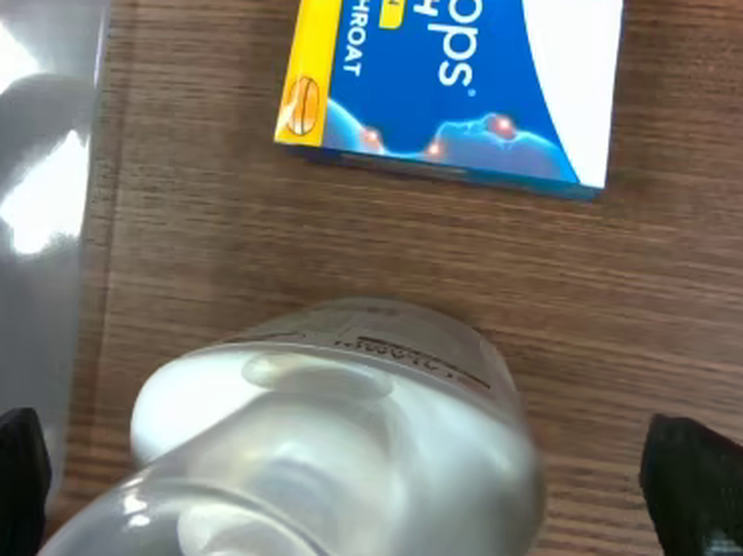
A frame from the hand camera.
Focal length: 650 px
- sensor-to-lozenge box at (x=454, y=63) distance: 16 centimetres
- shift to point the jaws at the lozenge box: 2 centimetres right, 4 centimetres up
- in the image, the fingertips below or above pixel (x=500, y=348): below
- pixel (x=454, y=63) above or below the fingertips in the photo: above
